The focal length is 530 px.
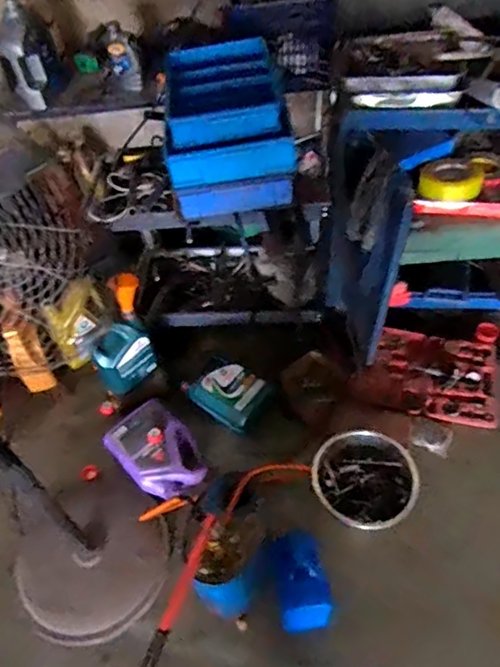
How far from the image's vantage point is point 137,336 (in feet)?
5.044

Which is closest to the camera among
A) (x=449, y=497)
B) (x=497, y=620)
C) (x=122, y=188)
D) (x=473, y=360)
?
(x=497, y=620)

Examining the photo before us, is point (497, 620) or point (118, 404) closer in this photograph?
point (497, 620)

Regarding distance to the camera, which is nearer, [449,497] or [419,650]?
[419,650]

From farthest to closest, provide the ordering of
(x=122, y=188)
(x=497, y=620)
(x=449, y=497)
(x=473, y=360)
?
1. (x=473, y=360)
2. (x=122, y=188)
3. (x=449, y=497)
4. (x=497, y=620)

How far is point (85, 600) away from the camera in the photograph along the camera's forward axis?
53.63 inches

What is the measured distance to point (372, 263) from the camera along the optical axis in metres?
1.307

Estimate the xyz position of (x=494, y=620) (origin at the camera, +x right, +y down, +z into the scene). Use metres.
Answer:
(0.568, 0.666, 1.222)

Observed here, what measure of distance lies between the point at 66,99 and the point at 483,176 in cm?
136.1

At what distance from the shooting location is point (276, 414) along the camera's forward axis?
1656 millimetres

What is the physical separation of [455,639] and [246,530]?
560 mm

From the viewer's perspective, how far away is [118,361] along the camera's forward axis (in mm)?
1550

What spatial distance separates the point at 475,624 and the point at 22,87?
198.8 cm

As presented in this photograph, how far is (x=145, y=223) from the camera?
5.401 feet

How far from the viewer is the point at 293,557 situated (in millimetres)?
1165

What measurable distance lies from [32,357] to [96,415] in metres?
0.278

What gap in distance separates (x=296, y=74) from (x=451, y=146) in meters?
0.585

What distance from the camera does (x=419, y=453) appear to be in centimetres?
148.3

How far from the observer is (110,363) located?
1.521 m

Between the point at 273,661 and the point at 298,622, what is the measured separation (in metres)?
0.151

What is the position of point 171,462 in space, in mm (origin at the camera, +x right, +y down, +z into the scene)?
(-221, 360, 1472)

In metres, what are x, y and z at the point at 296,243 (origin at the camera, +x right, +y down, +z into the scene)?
(0.158, -0.302, 1.776)

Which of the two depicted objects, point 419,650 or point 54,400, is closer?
point 419,650
